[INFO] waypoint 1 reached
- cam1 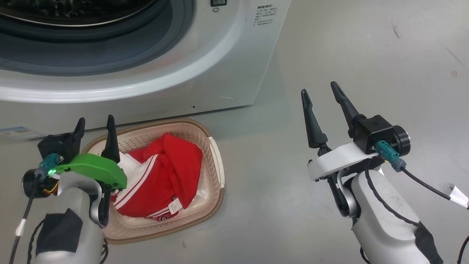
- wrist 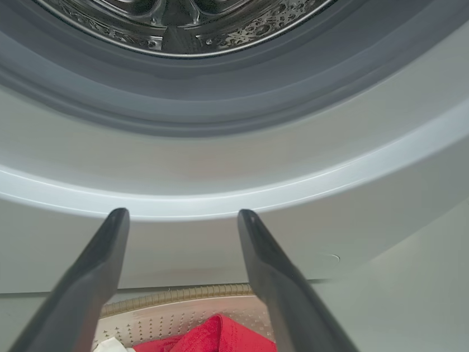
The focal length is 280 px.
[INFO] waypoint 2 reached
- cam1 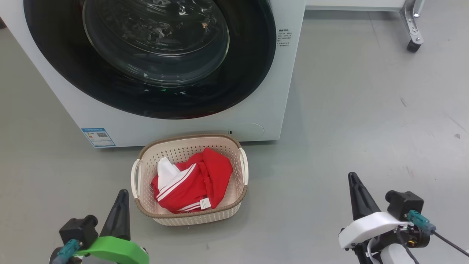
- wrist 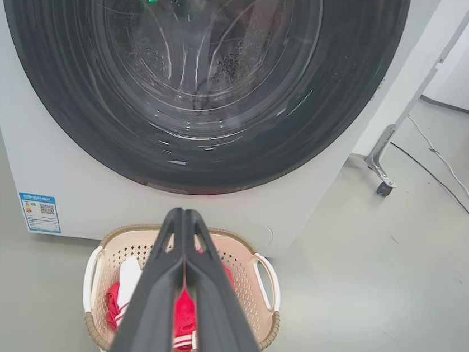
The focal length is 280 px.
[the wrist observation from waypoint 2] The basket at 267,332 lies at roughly 15 inches from the camera.
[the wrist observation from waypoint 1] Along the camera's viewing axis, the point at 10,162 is 6 inches out.
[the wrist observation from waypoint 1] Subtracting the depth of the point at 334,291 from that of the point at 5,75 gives -13 inches.
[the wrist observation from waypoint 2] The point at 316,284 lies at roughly 26 inches from the camera.
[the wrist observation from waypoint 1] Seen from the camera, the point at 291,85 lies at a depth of 6 inches.
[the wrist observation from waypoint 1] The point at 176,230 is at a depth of 8 inches.
